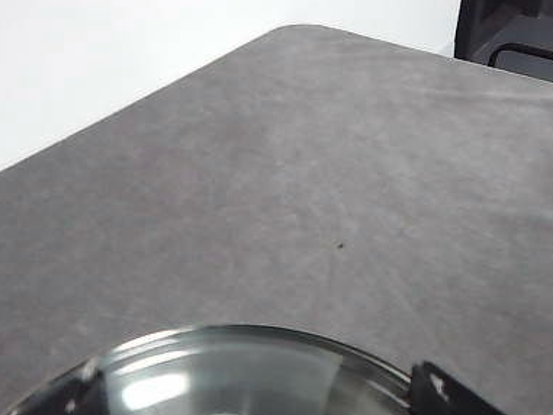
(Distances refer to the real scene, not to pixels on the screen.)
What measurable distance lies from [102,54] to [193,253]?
0.25 meters

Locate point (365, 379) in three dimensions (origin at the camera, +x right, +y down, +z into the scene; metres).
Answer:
(0.029, 0.056, 0.214)

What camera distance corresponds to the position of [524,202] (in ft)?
1.78

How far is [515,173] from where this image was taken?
0.58 metres

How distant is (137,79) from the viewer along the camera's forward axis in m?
0.67

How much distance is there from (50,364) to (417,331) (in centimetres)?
22.9

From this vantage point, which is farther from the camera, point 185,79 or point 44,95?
point 185,79

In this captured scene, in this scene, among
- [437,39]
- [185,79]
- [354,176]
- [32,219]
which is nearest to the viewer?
[32,219]

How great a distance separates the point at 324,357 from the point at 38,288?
0.958 ft

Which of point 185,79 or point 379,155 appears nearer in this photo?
point 379,155

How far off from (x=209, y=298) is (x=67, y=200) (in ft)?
0.55

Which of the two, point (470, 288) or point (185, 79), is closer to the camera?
point (470, 288)

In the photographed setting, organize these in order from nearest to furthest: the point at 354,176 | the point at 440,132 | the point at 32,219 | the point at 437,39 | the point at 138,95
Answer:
1. the point at 32,219
2. the point at 354,176
3. the point at 440,132
4. the point at 138,95
5. the point at 437,39

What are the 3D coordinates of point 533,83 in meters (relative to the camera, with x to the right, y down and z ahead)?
(0.277, -0.134, 0.727)

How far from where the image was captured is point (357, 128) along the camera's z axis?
641 mm

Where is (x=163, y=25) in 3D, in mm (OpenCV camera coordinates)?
(-115, -185, 675)

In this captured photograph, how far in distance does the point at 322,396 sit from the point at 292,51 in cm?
62.3

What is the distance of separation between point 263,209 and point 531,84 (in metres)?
0.37

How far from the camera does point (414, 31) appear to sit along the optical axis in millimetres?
1204

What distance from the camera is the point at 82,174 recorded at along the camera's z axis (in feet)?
1.85

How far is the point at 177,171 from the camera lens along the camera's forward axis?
572 mm

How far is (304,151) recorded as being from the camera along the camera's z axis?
604mm

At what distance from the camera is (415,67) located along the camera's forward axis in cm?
75.8
